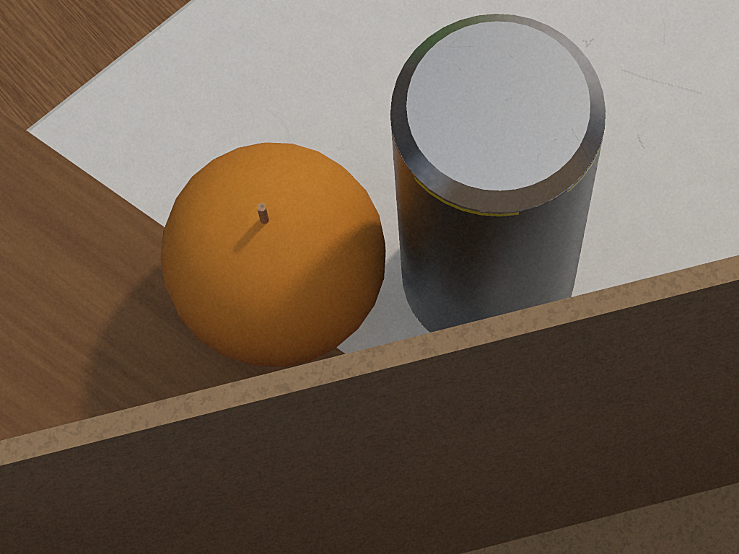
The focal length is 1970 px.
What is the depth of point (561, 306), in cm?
37.6
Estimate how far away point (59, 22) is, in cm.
131.3
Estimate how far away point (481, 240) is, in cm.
49.9
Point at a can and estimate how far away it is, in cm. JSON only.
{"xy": [493, 167], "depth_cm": 47.8}
